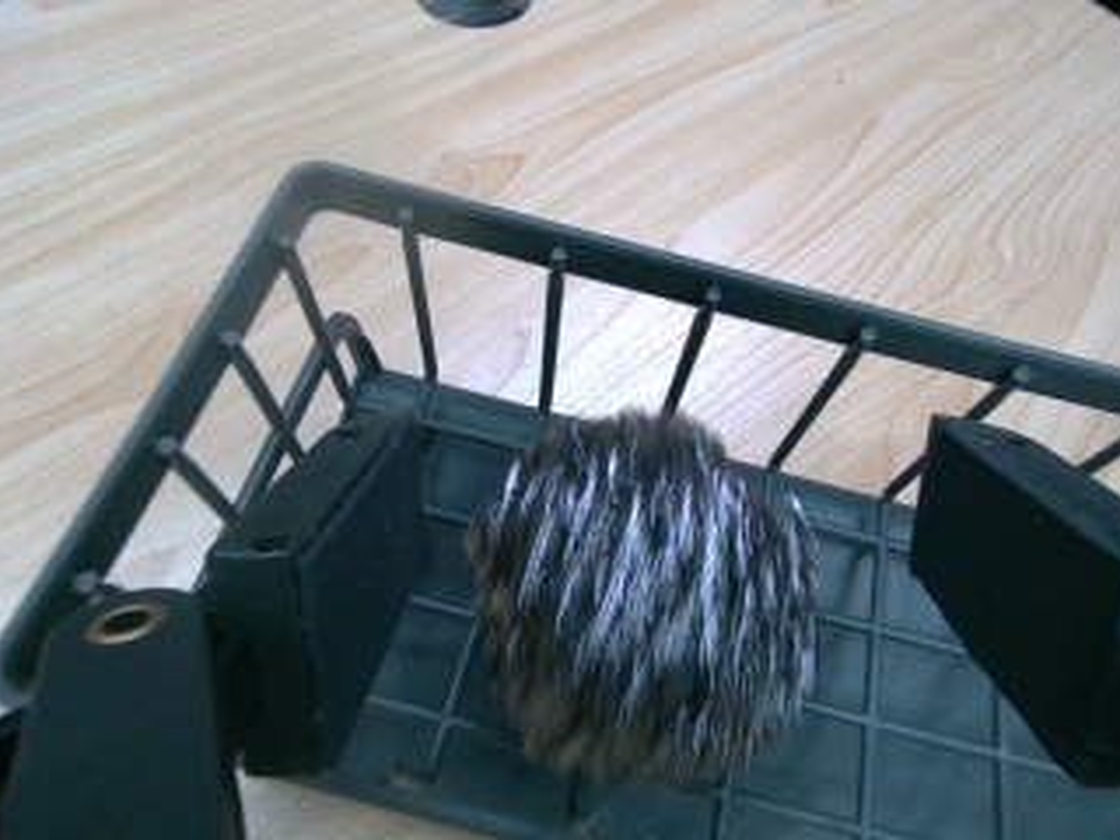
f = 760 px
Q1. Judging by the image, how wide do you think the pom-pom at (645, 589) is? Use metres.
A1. 0.053m, roughly.

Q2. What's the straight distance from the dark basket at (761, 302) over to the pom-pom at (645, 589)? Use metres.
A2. About 0.053m.

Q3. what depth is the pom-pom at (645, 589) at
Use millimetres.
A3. Looks like 109mm.

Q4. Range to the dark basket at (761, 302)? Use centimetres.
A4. It's 12.9cm away.

